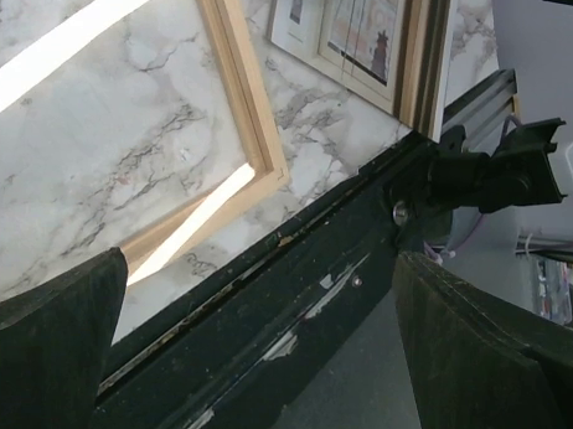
In the real scene, the spot at pixel [387, 212] and the spot at pixel [86, 125] are separated by 334 mm, point to point.
The spot at pixel [211, 134] has a depth from the camera of 341 mm.
Comparing how far the spot at pixel [300, 288] and the spot at pixel [546, 251] are from the camera, the farther is the spot at pixel [546, 251].
Measured from the camera, the spot at pixel [179, 324] is 337 mm away.
The camera is separated from the spot at pixel [387, 212] by 519 mm.
The camera sees the spot at pixel [86, 125] at a depth of 274 mm.
Seen from the camera, the spot at pixel [158, 92] lies at a depth of 306 mm.
A string stretched from the spot at pixel [546, 251] to the spot at pixel [211, 134] would measure 709 mm.
